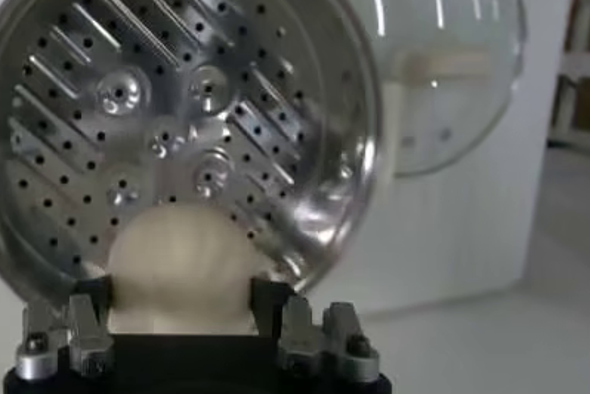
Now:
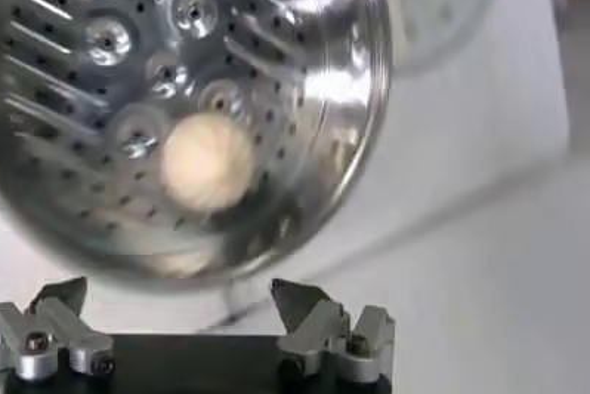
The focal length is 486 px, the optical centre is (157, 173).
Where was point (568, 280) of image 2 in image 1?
out of view
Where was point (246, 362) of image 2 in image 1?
on the gripper
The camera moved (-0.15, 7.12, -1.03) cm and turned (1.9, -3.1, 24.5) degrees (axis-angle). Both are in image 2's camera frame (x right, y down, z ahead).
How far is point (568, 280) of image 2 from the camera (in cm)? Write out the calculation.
In image 1: out of view, so can't triangulate
Estimated depth ≈ 56.6 cm
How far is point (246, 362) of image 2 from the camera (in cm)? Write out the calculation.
In image 1: it moves with the camera, so can't triangulate
Estimated depth ≈ 15.1 cm
